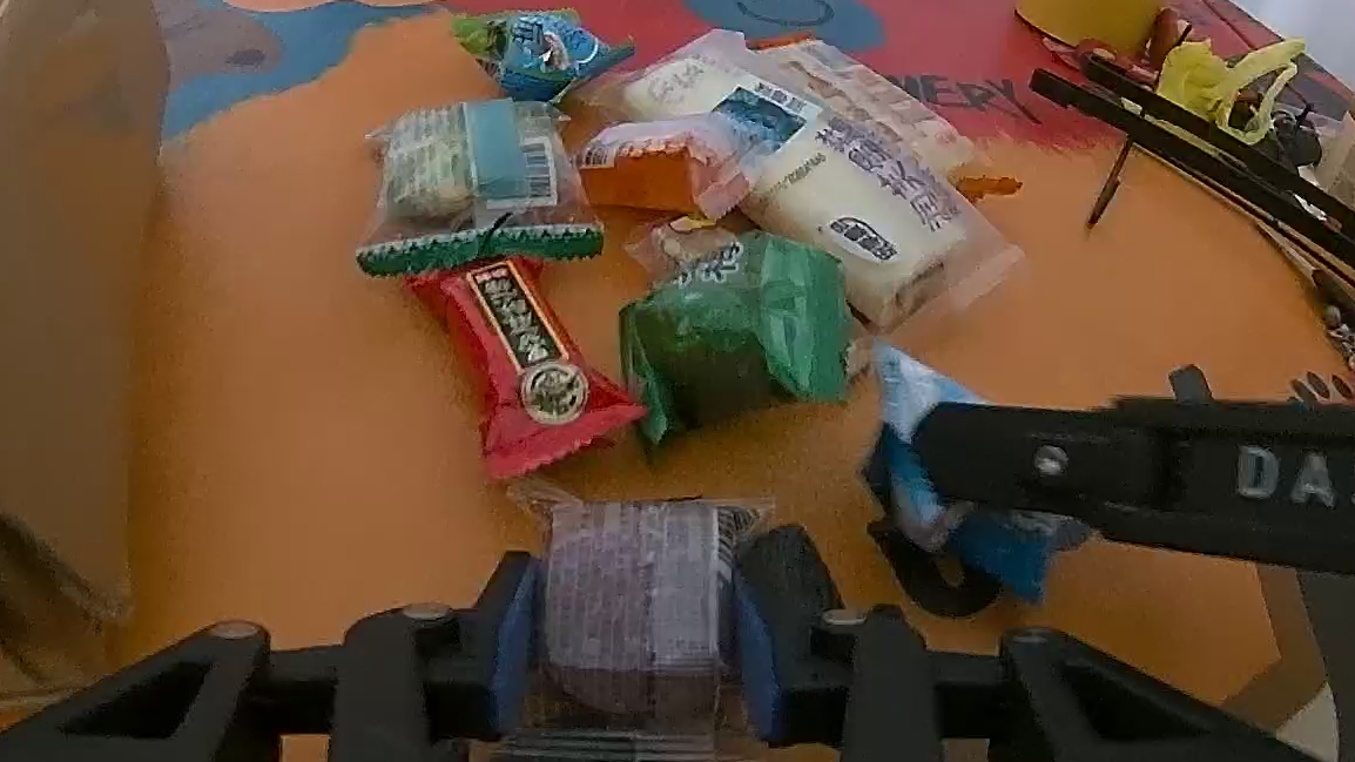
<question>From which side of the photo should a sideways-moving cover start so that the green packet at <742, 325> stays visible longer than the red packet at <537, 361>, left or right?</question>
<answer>left</answer>
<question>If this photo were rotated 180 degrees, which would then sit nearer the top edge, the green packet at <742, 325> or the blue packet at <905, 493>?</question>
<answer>the blue packet</answer>
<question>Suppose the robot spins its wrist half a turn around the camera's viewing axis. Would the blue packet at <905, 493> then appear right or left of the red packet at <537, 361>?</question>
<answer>left</answer>
